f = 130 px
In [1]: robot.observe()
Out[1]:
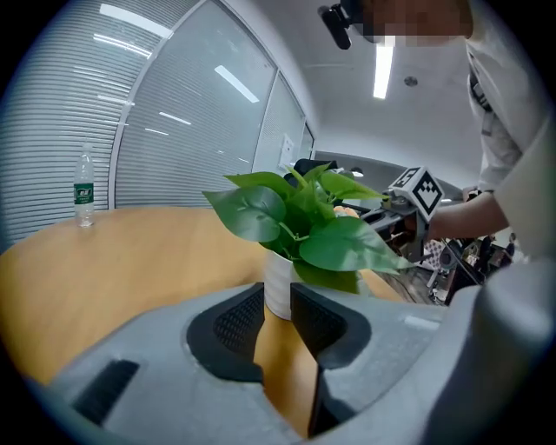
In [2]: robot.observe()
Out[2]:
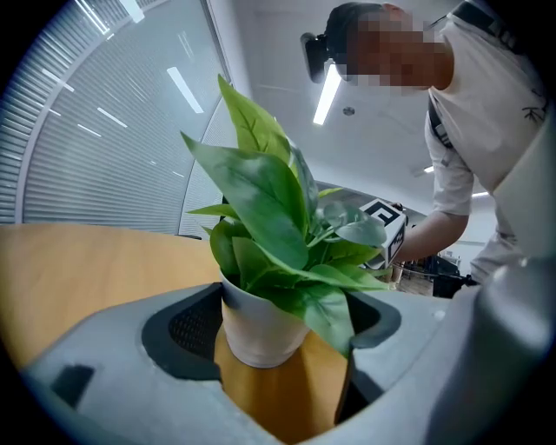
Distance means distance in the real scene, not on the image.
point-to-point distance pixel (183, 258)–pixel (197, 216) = 1164 mm
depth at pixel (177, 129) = 733 mm
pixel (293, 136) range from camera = 3108 mm
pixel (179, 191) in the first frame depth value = 733 mm
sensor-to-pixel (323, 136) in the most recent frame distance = 2864 mm
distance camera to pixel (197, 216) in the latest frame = 1305 mm
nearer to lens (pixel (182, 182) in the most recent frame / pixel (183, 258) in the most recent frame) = pixel (183, 258) in the most recent frame
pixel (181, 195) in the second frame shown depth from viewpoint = 993 mm
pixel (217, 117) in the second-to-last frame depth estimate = 788 mm
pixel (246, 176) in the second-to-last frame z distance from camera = 146 mm
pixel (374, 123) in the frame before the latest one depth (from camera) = 2273 mm
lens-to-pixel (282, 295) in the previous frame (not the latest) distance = 150 mm
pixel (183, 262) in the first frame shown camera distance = 226 mm
